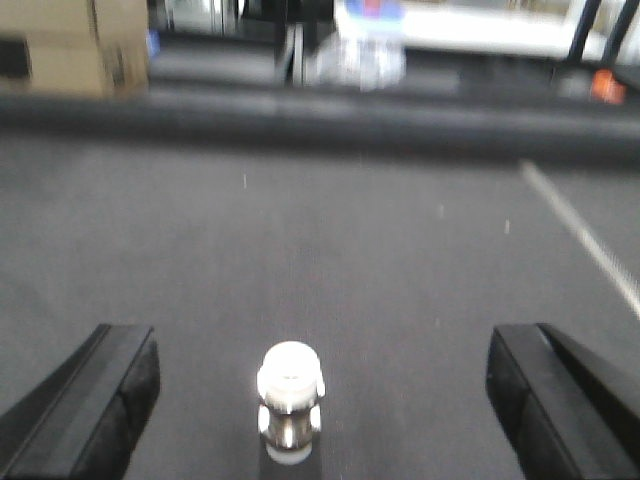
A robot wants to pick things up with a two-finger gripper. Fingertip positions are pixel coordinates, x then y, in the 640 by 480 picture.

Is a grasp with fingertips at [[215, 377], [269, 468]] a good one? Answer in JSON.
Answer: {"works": false, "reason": "misses"}

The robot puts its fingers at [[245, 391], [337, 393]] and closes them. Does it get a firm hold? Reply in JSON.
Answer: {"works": true}

